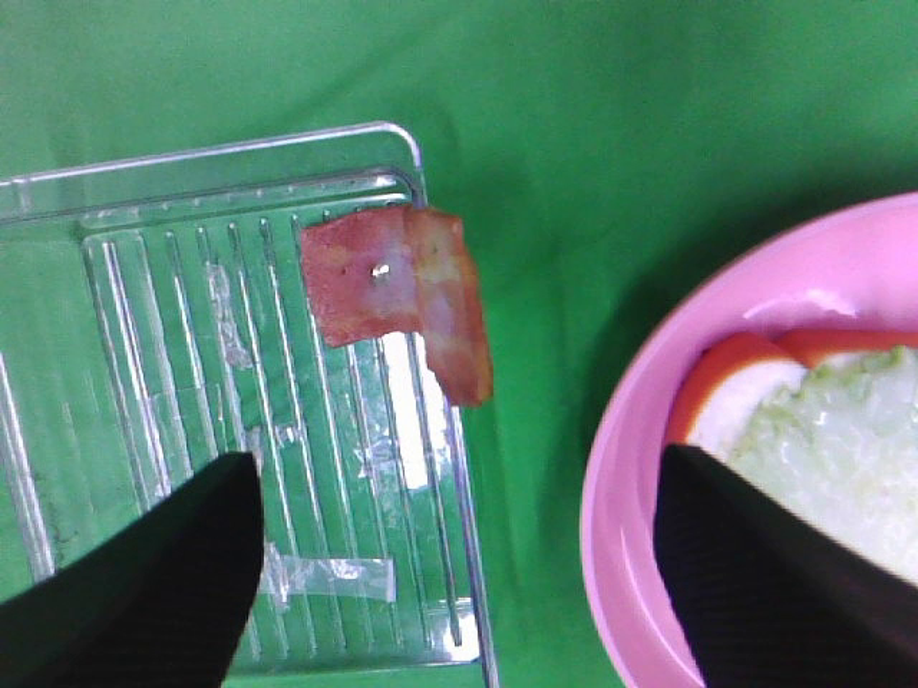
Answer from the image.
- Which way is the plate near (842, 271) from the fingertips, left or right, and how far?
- Right: 11.9 cm
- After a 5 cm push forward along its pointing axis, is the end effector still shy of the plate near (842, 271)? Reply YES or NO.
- YES
